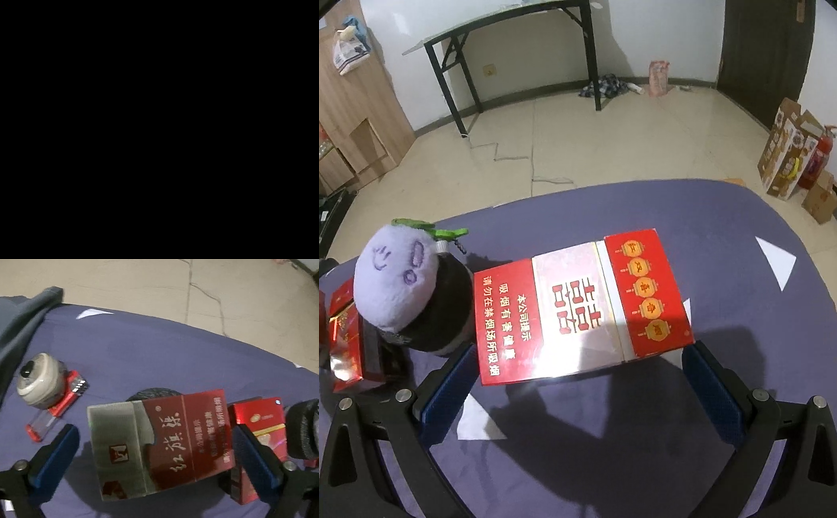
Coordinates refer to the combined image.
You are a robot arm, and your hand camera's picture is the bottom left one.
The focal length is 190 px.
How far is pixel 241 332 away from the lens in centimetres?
84.6

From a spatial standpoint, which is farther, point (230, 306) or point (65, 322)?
point (230, 306)

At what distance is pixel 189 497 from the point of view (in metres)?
0.18

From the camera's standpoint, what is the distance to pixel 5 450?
0.469 ft

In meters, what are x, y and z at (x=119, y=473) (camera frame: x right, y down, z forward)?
(-0.022, 0.049, 0.099)

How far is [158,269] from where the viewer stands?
840 mm

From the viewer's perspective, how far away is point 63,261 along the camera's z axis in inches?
29.08

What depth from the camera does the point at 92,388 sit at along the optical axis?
0.575 feet

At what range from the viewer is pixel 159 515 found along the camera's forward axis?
0.17m

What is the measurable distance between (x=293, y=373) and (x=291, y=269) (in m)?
1.84

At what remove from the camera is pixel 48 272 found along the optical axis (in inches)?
27.81

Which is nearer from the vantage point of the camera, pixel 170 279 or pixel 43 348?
pixel 43 348

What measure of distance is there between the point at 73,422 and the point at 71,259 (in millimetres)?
1003

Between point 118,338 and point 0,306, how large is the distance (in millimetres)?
154

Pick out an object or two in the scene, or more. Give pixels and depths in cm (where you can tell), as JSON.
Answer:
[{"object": "purple tablecloth", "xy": [187, 362], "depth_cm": 19.2}, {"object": "red pack", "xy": [260, 435]}, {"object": "red lighter", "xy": [56, 416], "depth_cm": 15.4}, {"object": "round beige tin", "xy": [41, 383], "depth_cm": 13.0}]

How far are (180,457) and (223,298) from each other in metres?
0.99

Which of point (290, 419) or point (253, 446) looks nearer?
point (253, 446)

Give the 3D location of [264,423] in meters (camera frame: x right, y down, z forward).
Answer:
(0.090, 0.032, 0.141)
